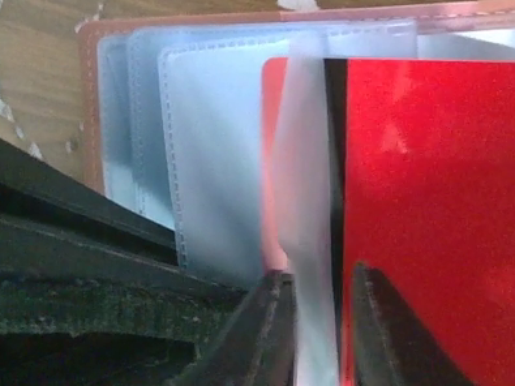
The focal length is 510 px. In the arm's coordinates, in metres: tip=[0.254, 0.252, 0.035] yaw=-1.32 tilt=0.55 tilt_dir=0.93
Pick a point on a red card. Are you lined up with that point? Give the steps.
Red card: at (445, 136)
Where the gripper would land: (326, 294)
Offset right in the image ~ 0.021 m
Offset up in the image ~ 0.031 m
Image right, in the arm's axes = (cos(yaw), sin(yaw)) = (cos(-1.32), sin(-1.32)) = (0.248, -0.969)
Image up, in the arm's axes = (-sin(yaw), cos(yaw)) = (0.969, 0.248)
Move = offset right * image right + offset up * image up = 0.021 * (0.248, -0.969) + 0.031 * (0.969, 0.248) = (0.035, -0.013) m
New position = tip + move = (0.254, 0.252) + (0.035, -0.013) = (0.289, 0.239) m
Distance to move = sqrt(0.035**2 + (-0.013)**2) = 0.037 m
Lined up (within 0.02 m)? 0.037 >= 0.02, so no
